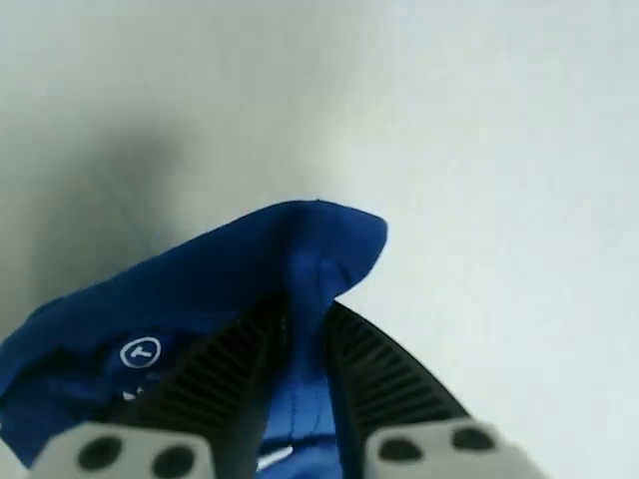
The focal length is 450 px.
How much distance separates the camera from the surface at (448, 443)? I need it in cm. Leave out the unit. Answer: 7.4
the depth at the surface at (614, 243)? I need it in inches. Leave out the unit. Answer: 8.6
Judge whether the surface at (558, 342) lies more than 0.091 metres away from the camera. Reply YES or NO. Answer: YES
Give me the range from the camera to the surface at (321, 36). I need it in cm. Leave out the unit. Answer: 17.7
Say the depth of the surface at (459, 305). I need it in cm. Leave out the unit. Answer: 20.8
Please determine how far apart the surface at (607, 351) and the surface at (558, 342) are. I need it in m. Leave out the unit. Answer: 0.029
